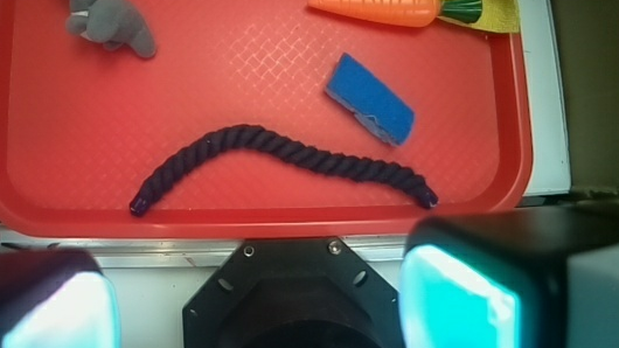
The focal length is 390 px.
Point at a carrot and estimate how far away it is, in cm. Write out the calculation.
Pixel: (401, 7)
Edge pixels: (312, 7), (481, 7)
Size in the image = 481 - 312 = 169 px
Actual size ≈ 12.6 cm
Depth = focal length · actual size / size in the image = 390 · 12.6 / 169 = 29.1 cm
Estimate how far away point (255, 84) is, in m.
0.295
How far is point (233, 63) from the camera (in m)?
0.296
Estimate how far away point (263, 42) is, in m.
0.298
